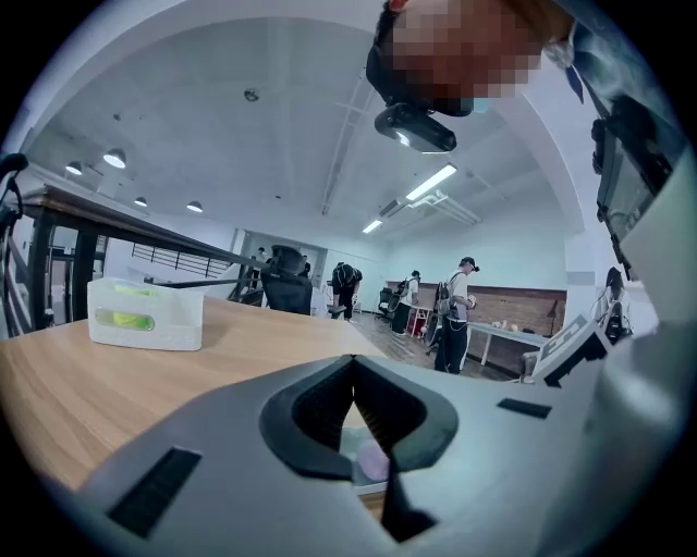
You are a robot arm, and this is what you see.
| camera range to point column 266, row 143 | 273 centimeters. |
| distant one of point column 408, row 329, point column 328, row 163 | Point column 408, row 329. |
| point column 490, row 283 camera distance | 249 centimeters. |
